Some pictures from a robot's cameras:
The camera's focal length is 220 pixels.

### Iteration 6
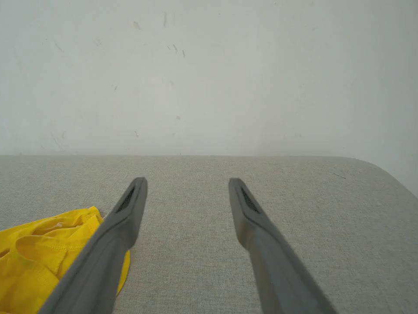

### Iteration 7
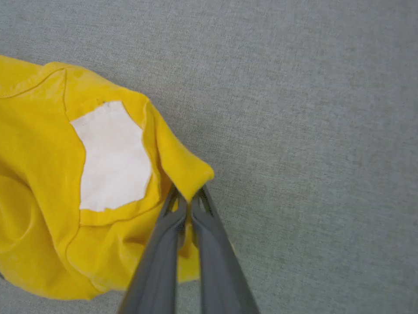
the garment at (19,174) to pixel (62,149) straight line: 3.2 cm.
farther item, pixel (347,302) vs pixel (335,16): Pixel (335,16).
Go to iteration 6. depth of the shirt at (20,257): 18.9 cm.
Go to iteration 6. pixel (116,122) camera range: 58.6 cm.
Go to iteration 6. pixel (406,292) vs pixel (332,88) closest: Pixel (406,292).
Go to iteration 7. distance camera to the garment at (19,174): 13.0 cm.
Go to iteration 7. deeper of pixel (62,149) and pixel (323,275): Pixel (62,149).
